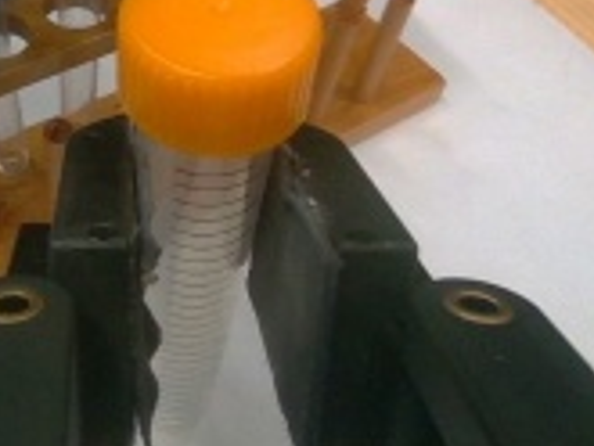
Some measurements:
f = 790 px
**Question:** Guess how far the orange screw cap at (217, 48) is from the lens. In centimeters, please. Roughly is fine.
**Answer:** ~6 centimeters

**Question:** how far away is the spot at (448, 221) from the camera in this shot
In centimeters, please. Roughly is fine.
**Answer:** ~34 centimeters

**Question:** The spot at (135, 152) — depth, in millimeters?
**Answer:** ~80 millimeters

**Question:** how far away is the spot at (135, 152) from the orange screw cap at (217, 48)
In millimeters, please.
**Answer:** ~22 millimeters

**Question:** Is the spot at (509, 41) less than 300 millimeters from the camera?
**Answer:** no

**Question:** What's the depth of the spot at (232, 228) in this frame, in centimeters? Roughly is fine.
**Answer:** ~8 centimeters

